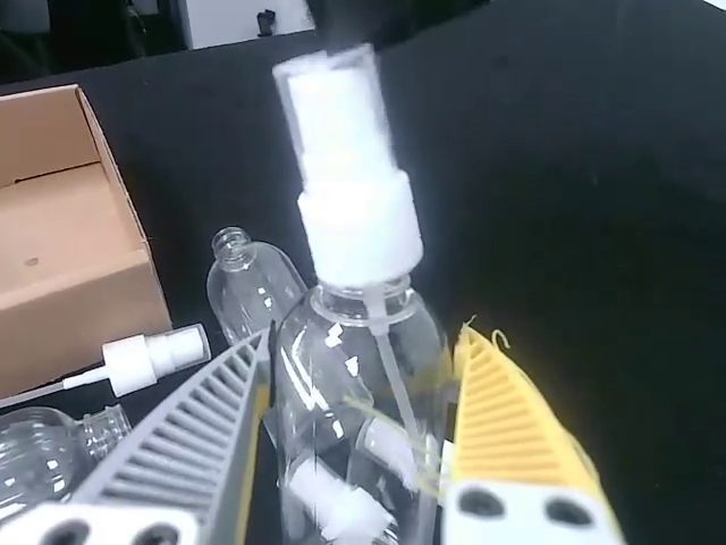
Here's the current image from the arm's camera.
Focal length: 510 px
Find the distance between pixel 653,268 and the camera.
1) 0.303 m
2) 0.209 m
1)
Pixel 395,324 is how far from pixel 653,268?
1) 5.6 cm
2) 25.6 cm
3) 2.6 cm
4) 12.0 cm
2)
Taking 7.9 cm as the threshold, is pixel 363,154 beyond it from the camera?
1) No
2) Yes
2)
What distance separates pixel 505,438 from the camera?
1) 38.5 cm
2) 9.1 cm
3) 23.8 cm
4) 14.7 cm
2)
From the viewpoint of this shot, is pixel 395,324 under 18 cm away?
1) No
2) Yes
2)
